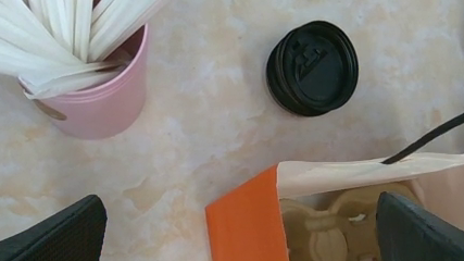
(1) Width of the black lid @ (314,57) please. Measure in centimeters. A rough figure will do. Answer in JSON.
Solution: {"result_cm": 10}
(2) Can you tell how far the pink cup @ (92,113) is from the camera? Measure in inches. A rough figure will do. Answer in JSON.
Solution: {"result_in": 15}
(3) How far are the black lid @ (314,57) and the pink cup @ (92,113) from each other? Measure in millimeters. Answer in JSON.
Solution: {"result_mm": 235}
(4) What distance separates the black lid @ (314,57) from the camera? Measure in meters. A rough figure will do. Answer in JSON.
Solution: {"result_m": 0.49}
